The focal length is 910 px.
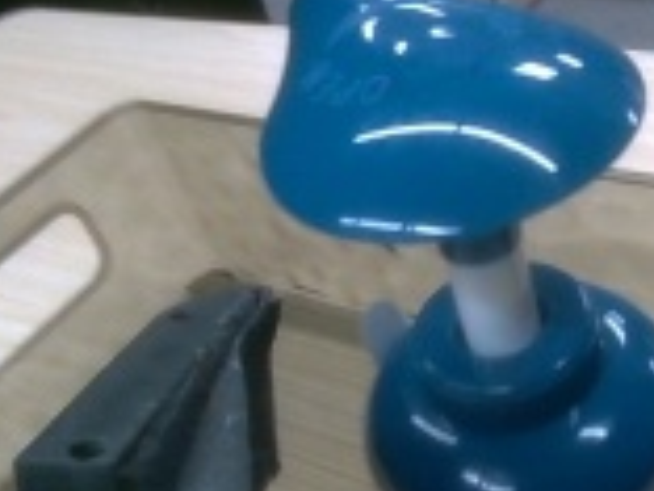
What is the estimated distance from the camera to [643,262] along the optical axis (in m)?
0.23

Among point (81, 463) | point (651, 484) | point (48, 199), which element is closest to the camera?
point (81, 463)

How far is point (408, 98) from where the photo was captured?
76mm

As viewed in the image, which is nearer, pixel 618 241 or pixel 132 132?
pixel 618 241

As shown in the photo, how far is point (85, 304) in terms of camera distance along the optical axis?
1.067 ft

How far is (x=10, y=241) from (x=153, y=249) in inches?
2.17

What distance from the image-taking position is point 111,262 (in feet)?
1.08

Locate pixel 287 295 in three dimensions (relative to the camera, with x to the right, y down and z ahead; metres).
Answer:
(-0.013, 0.019, 0.342)

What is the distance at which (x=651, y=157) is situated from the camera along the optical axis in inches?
13.61

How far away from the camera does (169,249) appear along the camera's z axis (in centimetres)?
34.8

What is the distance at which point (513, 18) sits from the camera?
0.263 feet

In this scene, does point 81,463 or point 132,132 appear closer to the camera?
point 81,463

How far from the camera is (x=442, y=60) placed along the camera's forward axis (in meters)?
0.08

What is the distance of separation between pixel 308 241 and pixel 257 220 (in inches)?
0.80

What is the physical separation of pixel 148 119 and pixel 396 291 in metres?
0.10

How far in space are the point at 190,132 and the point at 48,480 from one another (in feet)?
0.81

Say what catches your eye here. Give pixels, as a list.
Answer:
- clear bin [23,300]

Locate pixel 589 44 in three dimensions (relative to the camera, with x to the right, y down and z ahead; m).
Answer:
(0.023, -0.018, 0.078)
